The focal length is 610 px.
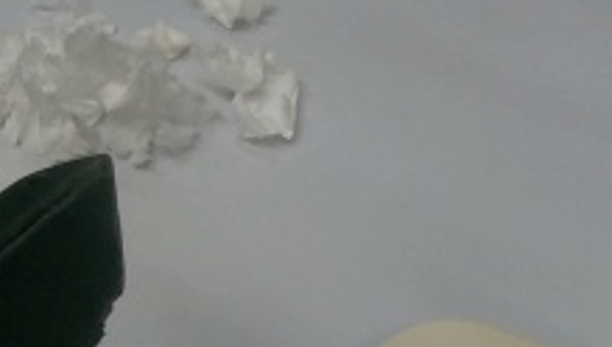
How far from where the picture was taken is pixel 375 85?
0.29 meters

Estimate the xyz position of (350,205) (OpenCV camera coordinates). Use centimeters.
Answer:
(1.8, 1.2, 23.2)

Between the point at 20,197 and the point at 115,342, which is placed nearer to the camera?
the point at 20,197

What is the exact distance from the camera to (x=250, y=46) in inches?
12.58

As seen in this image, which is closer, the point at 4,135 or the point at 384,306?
the point at 384,306

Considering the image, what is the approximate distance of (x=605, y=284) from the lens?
7.89 inches

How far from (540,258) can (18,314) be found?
18.3 centimetres

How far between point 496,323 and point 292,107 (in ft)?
0.43

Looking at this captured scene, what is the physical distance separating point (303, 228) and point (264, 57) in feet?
0.37

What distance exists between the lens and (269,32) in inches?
12.91

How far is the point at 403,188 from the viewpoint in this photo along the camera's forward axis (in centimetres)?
23.8

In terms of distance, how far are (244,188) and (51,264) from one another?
168 mm

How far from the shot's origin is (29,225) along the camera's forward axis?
0.07 metres

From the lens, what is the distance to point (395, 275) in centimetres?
20.7

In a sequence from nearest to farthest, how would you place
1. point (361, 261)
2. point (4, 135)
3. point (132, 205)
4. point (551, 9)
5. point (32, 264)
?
point (32, 264)
point (361, 261)
point (132, 205)
point (4, 135)
point (551, 9)

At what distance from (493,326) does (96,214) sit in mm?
146

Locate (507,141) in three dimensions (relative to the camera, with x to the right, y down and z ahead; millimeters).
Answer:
(87, -14, 256)

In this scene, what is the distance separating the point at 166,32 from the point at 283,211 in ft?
0.46

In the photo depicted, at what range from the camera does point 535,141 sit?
25.5cm

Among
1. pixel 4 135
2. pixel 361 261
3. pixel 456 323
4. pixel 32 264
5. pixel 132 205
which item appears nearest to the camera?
pixel 32 264

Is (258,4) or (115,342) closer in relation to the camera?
(115,342)

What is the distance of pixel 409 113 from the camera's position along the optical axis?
10.71 inches

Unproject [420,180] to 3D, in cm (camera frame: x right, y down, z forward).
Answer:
(4.6, 0.3, 24.1)
